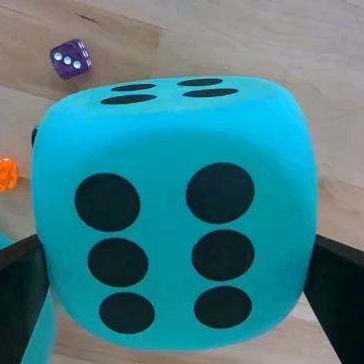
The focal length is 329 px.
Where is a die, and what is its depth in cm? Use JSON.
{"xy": [173, 208], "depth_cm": 8.6}
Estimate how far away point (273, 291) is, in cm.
9.4
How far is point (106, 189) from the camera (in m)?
0.085
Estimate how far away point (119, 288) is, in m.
0.096
